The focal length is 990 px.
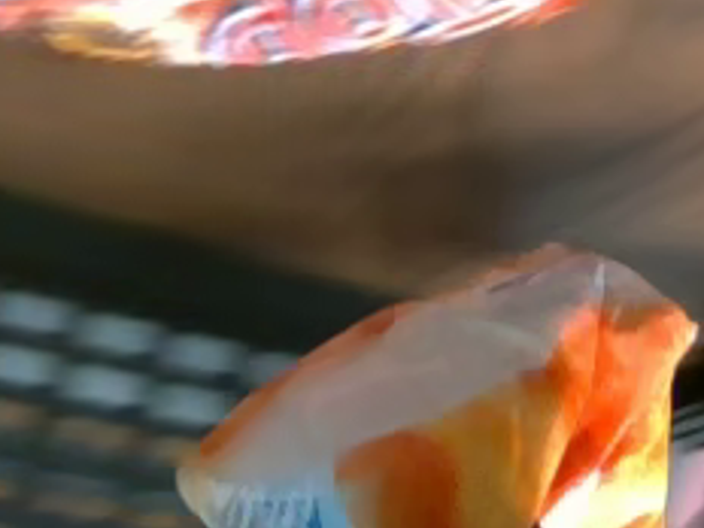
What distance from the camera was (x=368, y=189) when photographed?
0.371 metres

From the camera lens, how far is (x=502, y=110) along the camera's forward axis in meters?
0.309

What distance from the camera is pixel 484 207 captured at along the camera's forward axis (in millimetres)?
371

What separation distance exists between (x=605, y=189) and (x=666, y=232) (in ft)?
0.132

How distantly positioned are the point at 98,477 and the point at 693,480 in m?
0.322

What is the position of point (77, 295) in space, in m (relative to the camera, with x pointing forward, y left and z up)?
(0.413, 0.113, -0.013)

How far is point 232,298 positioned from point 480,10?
237 mm

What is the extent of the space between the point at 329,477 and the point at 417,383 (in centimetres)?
1.3

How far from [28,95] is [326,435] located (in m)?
0.293

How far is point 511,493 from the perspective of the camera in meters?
0.082

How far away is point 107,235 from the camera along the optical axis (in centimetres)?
43.0

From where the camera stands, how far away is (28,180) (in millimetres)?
410

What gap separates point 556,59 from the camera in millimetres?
279

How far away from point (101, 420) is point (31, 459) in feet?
0.098

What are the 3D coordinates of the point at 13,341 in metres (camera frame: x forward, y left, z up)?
(0.396, 0.134, -0.030)

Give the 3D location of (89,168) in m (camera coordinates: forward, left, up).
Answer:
(0.389, 0.103, 0.038)

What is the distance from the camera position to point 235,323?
1.425 feet

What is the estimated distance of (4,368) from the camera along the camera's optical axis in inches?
15.35
